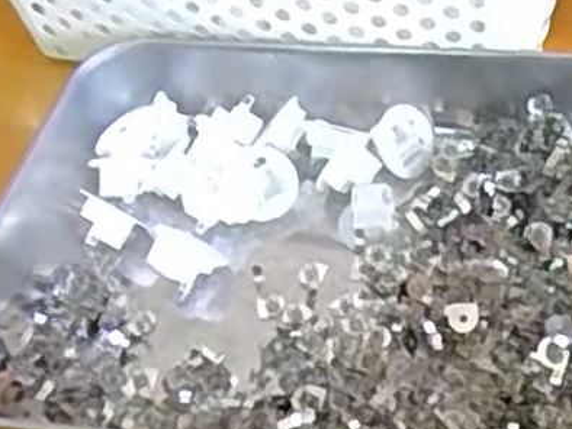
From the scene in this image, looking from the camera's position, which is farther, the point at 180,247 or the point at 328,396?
the point at 180,247

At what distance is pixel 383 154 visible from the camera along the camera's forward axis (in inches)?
16.37

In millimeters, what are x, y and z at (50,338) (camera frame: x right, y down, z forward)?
(-94, 49, 393)

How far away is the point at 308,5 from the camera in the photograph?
16.07 inches

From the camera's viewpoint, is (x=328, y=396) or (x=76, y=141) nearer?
(x=328, y=396)

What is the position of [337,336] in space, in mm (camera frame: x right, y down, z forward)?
(21, 48, 372)

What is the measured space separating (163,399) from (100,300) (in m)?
0.058

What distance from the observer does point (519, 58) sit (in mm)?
414

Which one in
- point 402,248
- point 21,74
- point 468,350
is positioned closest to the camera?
point 468,350

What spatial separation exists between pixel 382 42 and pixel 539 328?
0.491 feet

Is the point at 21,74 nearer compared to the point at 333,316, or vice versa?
the point at 333,316

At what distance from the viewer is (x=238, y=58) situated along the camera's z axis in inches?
17.68

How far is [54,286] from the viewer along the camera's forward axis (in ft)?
1.344

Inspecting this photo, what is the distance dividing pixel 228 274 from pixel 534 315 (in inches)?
5.29

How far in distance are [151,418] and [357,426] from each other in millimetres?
83

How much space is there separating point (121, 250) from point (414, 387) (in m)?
0.148

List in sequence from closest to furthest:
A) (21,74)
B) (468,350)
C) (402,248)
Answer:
(468,350) < (402,248) < (21,74)

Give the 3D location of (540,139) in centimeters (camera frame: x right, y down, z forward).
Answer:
(11.4, -3.3, 40.4)

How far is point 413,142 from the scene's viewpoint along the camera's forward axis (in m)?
0.423

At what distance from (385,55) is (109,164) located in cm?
13.7

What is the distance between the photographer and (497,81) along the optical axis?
423 millimetres

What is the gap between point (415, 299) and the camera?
0.373 metres

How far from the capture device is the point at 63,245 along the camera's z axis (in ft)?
1.386
